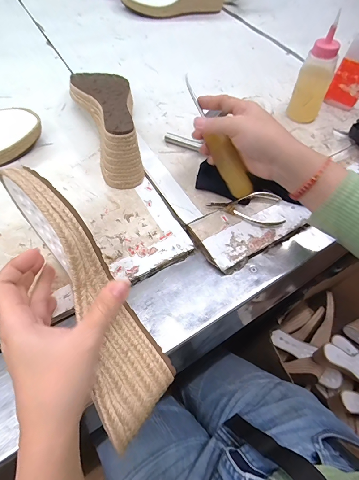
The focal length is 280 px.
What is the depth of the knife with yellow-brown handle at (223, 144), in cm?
35.0
